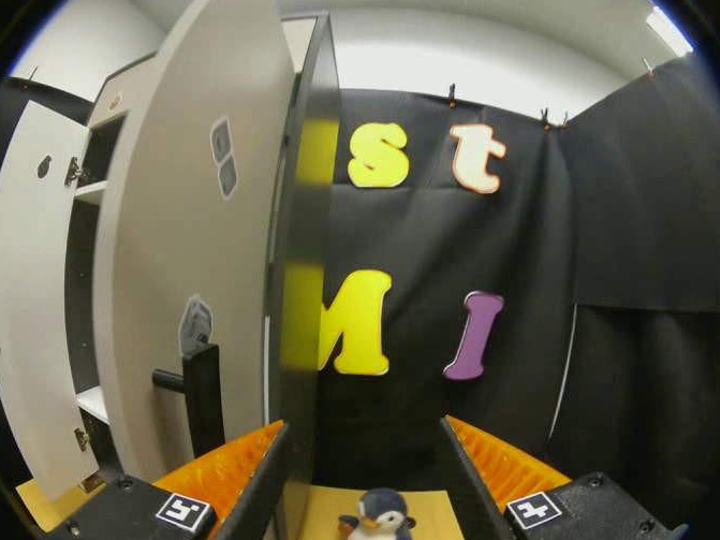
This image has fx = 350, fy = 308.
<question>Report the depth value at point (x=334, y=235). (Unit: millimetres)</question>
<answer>907 millimetres</answer>
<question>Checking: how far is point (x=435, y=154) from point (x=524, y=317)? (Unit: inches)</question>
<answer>25.9 inches</answer>
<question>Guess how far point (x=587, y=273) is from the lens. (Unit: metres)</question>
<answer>0.997 metres</answer>
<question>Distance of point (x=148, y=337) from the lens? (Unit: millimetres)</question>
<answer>140 millimetres</answer>
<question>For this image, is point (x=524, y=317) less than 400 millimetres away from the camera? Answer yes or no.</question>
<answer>no</answer>
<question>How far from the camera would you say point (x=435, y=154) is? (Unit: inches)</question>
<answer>38.2 inches</answer>
